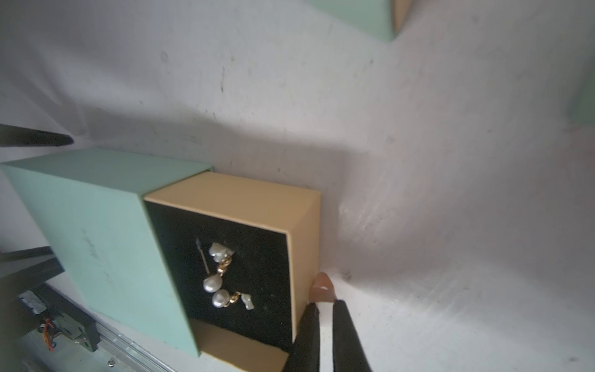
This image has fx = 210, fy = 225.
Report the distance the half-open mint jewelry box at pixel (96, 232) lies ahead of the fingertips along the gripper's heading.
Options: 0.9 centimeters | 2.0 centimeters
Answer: 2.0 centimeters
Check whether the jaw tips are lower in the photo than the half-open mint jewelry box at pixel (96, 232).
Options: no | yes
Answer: yes
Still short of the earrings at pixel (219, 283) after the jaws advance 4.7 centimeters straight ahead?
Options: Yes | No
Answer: No
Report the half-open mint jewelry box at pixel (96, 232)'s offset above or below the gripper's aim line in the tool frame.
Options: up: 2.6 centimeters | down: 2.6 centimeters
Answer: up: 2.6 centimeters
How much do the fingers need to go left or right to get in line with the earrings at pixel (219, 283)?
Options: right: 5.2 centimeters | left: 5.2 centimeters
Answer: left: 5.2 centimeters
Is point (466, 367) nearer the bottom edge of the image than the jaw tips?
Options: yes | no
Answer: yes
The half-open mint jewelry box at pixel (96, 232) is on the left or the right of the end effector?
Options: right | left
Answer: left
